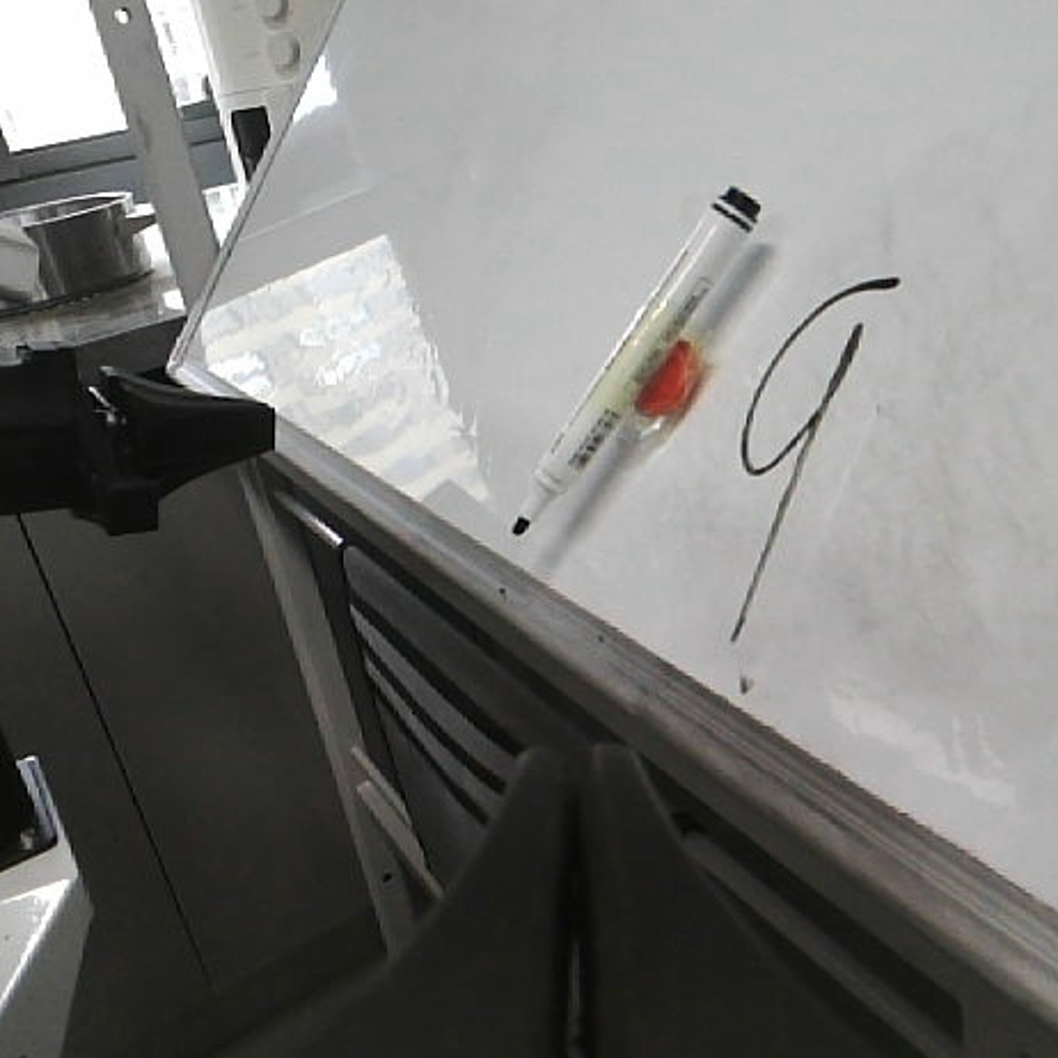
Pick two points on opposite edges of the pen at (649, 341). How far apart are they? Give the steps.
True size ≈ 14.0 cm
Opposite edges: (522, 533), (747, 195)
Size in the image = √((747 - 522)² + (533 - 195)²) = 406 px
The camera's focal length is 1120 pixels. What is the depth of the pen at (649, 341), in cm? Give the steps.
Depth = focal length × true size / size in the image = 1120 × 14.0 / 406 = 38.6 cm
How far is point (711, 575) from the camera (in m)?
0.34
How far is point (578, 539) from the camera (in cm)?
40.1
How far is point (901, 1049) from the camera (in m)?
0.31
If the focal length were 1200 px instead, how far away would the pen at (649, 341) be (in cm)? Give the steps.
Depth = focal length × true size / size in the image = 1200 × 14.0 / 406 = 41.4 cm
